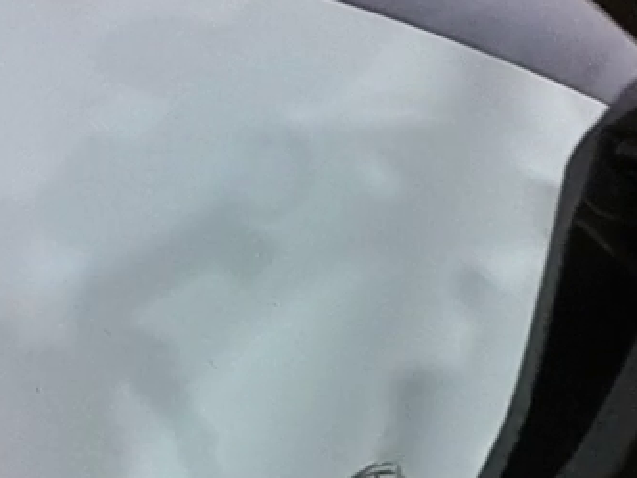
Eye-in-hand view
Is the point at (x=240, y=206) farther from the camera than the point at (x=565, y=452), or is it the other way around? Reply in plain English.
Probably the point at (x=240, y=206).

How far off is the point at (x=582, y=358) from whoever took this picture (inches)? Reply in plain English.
About 3.0 inches.

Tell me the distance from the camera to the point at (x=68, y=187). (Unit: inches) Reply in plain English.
That's 16.3 inches.

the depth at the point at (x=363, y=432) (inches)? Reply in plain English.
13.1 inches.

